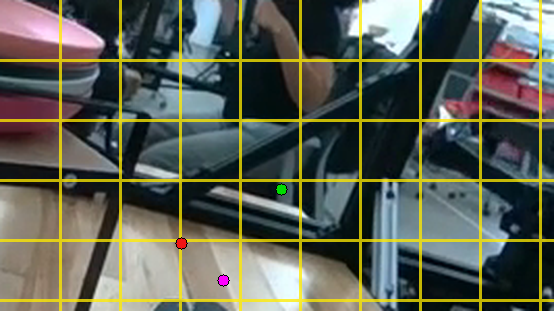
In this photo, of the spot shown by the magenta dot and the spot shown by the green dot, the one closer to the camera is the spot shown by the magenta dot.
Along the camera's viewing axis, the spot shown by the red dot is 706 millimeters out.
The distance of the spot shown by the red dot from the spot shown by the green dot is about 202 millimeters.
